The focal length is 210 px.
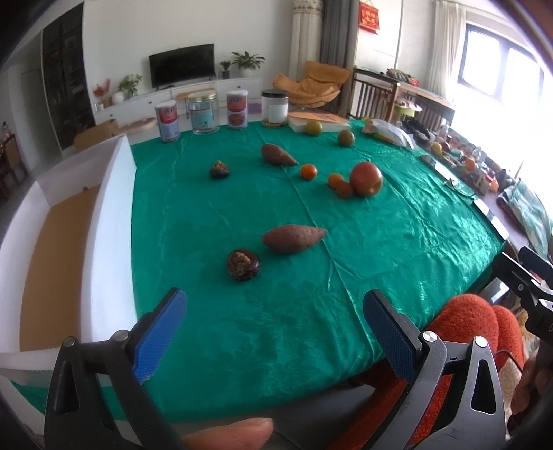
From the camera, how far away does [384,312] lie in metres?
0.085

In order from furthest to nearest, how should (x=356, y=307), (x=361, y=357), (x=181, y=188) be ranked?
(x=181, y=188) → (x=356, y=307) → (x=361, y=357)

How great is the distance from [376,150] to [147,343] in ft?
2.186

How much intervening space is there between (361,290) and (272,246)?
0.427 feet

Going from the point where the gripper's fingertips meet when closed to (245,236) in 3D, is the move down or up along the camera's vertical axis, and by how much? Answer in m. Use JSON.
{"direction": "up", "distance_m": 0.024}

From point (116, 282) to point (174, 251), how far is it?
0.339ft

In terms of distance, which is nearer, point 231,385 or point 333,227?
point 231,385

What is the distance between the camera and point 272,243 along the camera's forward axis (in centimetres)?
27.3

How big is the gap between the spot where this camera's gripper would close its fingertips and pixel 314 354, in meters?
0.128

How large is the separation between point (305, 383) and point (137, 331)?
0.597 feet

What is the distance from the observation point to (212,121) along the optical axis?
22.04 inches

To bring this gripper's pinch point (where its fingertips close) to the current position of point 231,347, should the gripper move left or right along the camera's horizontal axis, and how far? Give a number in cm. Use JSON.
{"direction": "left", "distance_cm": 4.5}

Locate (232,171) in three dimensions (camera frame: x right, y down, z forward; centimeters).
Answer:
(-8.5, -11.9, 42.9)

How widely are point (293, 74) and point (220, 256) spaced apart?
294.8cm

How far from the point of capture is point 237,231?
316 millimetres

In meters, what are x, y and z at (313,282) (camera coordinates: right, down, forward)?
(0.050, 0.067, 0.261)

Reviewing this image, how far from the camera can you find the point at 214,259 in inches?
10.98

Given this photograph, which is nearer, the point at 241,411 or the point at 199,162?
the point at 241,411

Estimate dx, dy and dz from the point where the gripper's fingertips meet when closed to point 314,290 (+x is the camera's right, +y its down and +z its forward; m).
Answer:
(0.050, 0.041, 0.122)

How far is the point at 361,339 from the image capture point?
20.7cm

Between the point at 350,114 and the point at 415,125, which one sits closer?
the point at 415,125

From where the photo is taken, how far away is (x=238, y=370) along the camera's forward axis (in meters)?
0.183

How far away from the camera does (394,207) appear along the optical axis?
14.70 inches

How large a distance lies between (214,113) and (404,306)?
2.132ft

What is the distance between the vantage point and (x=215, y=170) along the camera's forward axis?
0.395 meters

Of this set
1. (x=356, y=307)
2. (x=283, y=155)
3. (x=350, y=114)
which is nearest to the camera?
(x=356, y=307)

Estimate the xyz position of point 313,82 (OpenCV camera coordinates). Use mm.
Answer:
(456, -1671, 2002)
